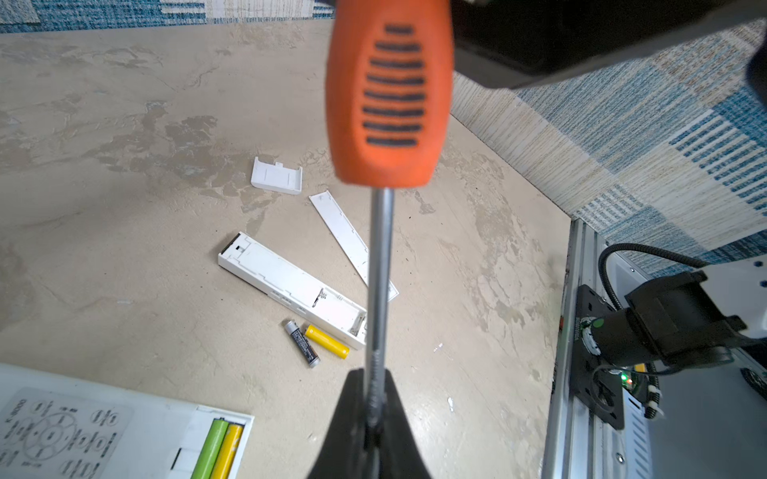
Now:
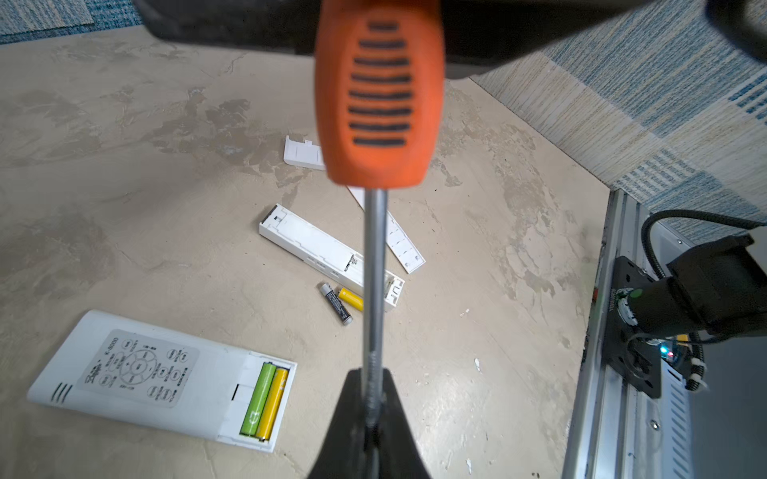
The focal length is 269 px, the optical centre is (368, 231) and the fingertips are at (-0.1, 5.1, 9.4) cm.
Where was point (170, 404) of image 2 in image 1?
out of view
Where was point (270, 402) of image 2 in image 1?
[218, 467]
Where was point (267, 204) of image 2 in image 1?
[229, 231]
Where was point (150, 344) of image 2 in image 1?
[69, 405]
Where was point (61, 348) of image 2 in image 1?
out of view
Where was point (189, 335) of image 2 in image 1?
[122, 390]
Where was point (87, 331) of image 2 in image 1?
out of view
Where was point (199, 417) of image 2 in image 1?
out of view
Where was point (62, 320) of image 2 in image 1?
out of view
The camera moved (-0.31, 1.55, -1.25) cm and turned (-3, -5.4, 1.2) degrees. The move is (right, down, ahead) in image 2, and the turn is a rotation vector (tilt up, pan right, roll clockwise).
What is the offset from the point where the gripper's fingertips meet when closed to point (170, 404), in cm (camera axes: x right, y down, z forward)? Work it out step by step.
Same point in image 1: out of view, so can't triangulate
Depth by eye ~ 17.9 cm
Right of the camera ~ -13.2 cm
Down from the camera ~ 10.9 cm
Offset = (right, down, depth) - fingertips = (-13.2, 10.9, 17.9) - (-0.1, 5.1, 9.4) = (-13.1, 5.8, 8.5) cm
Between the fingers? no
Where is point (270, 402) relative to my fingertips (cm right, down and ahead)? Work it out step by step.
Same point in image 1: (218, 467)
Lens distortion: small
Without the rotation = (218, 467) rotated by (3, 5.4, -1.2) degrees = (259, 436)
Disparity in y = 436 - 402 = 34 px
Pixels from centre = 436 - 231 = 205 px
Depth = (focal length * move down - pixels from centre * move ahead) / disparity = (269 * 1.55 - 205 * (-1.25)) / 34 = (416.95 - (-256.25)) / 34 = 673.2 / 34 = 19.8 cm
Right of the camera ~ -7.2 cm
Down from the camera ~ 11.8 cm
Offset = (right, down, depth) - fingertips = (-7.2, 11.8, 19.8) - (-0.1, 5.1, 9.4) = (-7.1, 6.7, 10.4) cm
Between the fingers? no
